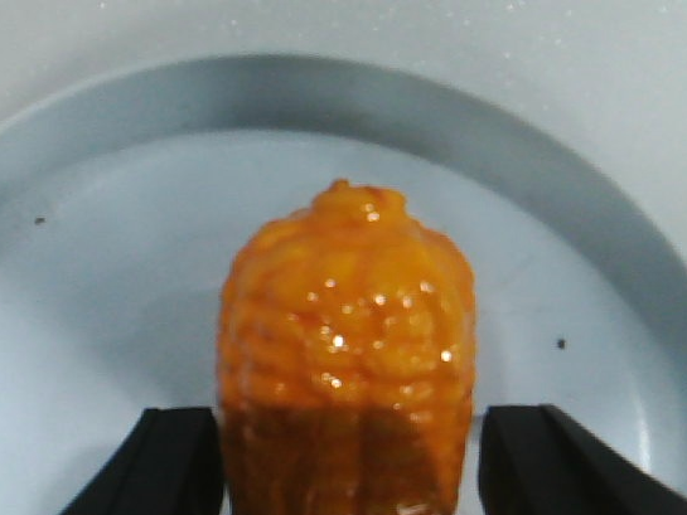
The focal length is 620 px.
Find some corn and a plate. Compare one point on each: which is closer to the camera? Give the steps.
Corn: pixel (346, 324), depth ≈ 9.2 cm
Plate: pixel (93, 223), depth ≈ 12.6 cm
Depths: 9.2 < 12.6
Closer to the camera: corn
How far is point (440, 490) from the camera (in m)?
0.102
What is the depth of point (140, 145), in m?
0.122
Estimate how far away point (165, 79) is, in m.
0.118
